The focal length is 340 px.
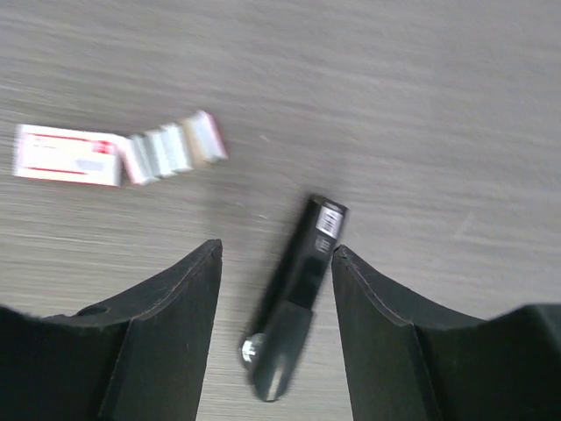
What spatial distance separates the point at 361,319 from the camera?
0.096m

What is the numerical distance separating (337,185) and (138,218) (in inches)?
6.52

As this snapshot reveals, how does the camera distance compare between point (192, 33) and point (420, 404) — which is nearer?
point (420, 404)

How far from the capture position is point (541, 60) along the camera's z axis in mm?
316

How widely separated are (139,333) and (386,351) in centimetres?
5.1

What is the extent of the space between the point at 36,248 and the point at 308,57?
269 mm

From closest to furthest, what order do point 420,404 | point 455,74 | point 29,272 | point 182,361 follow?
1. point 420,404
2. point 182,361
3. point 29,272
4. point 455,74

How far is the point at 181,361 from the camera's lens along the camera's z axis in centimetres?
9.3

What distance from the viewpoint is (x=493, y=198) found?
1.016 feet

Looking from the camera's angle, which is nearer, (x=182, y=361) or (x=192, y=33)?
(x=182, y=361)

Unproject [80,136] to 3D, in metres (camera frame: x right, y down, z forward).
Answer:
(-0.153, -0.056, 0.258)

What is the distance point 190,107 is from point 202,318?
0.207 m

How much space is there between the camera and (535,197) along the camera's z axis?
315mm

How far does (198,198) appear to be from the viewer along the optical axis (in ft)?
0.917

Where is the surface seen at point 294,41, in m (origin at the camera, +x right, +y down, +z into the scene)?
(0.010, -0.143, 0.289)

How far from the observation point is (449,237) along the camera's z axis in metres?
0.304

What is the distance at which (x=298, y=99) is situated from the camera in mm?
289
